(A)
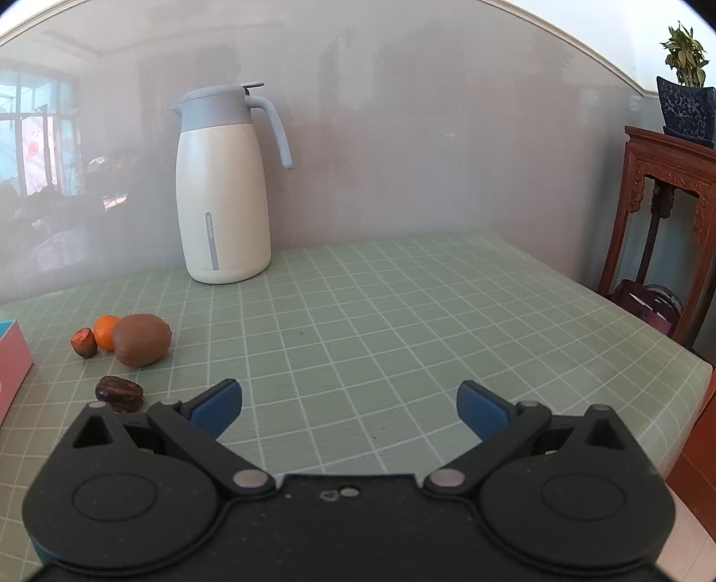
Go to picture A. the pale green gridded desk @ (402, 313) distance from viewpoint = 367 mm
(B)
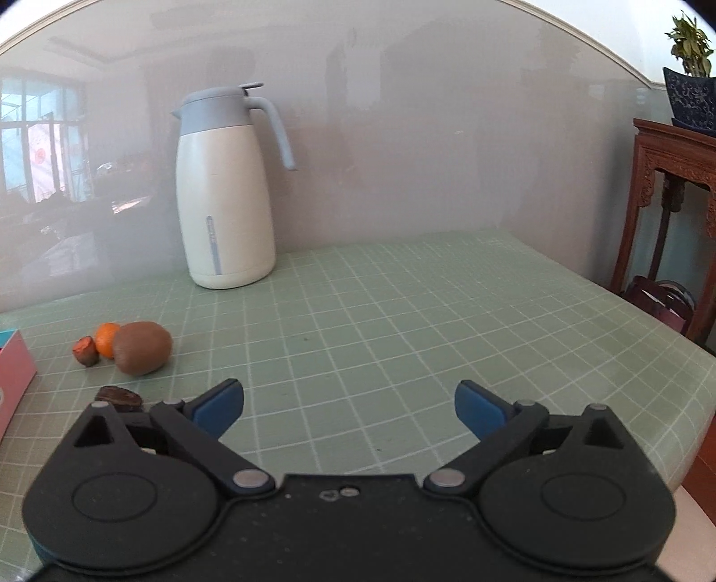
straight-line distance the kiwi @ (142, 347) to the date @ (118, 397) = 64 mm
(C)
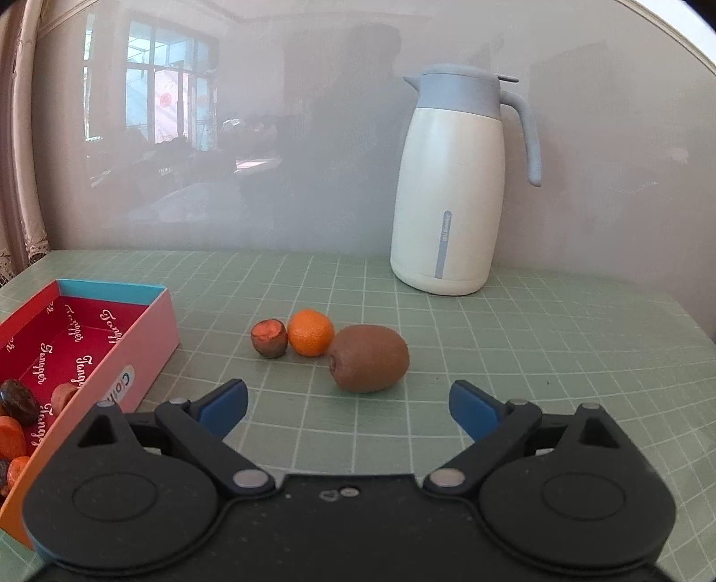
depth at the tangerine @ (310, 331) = 265 mm
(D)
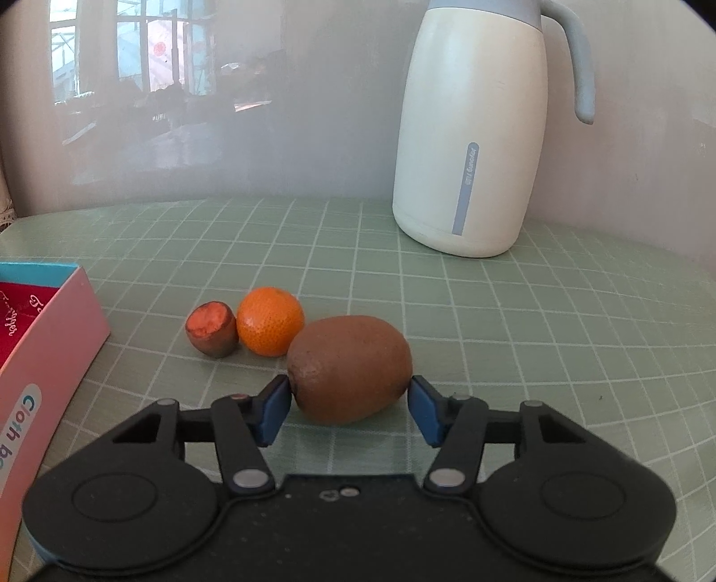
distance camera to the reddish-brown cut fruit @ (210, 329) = 171 mm
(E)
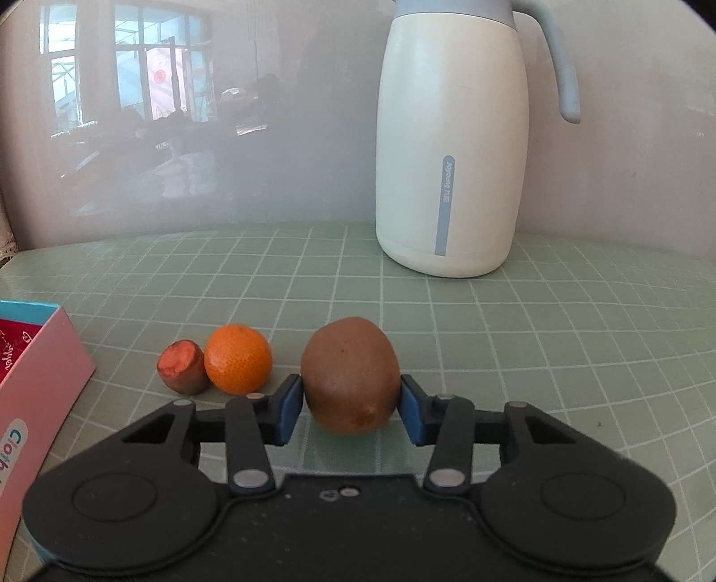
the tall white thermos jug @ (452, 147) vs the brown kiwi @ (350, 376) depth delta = 90 mm
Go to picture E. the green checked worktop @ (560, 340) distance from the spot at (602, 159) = 265 mm
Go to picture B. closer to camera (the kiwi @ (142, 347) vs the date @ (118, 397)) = The date
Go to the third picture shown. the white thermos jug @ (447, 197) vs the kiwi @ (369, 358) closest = The kiwi
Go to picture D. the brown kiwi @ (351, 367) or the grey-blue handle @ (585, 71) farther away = The grey-blue handle
